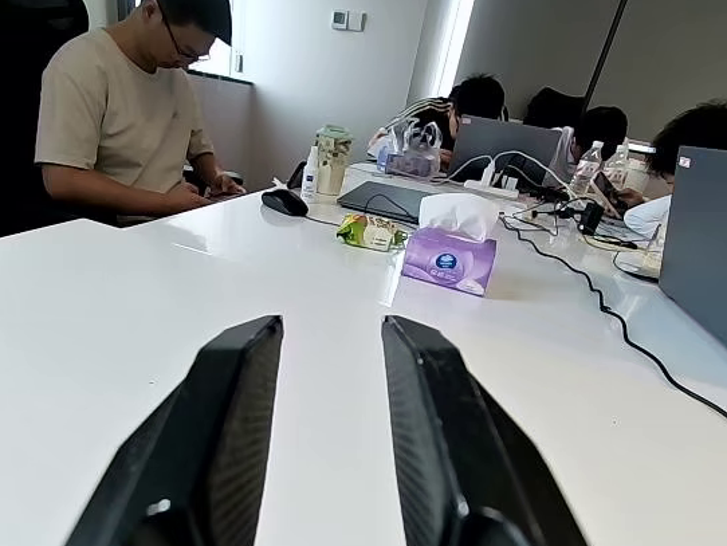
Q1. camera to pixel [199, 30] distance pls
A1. 36.9 inches

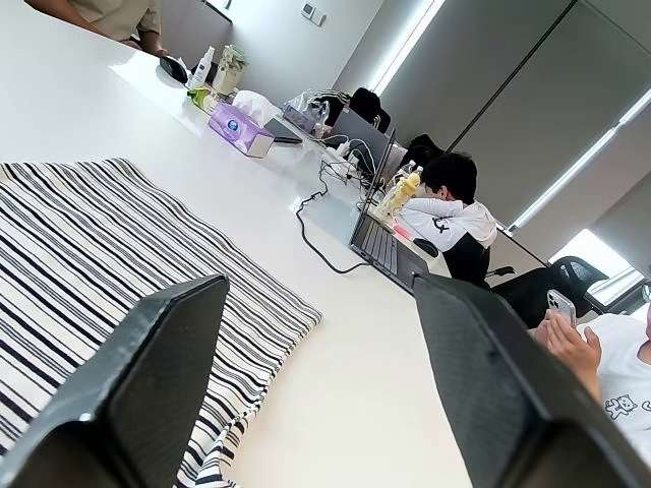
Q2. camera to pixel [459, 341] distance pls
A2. 2.8 inches

